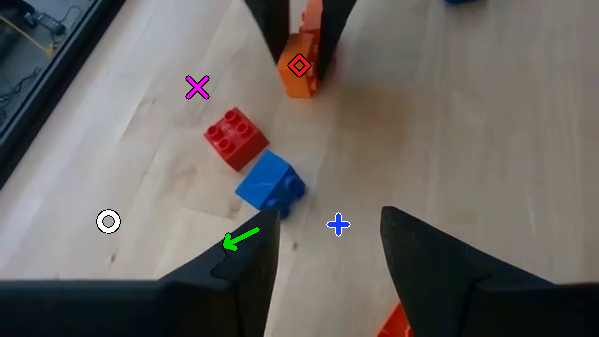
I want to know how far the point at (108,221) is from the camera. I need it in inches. 9.1
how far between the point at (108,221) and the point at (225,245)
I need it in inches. 8.1
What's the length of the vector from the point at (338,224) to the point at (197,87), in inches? 6.9
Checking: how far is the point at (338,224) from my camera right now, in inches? 7.2
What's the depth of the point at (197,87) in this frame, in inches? 10.4
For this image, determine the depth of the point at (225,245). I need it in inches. 2.9
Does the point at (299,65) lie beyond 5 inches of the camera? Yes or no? yes
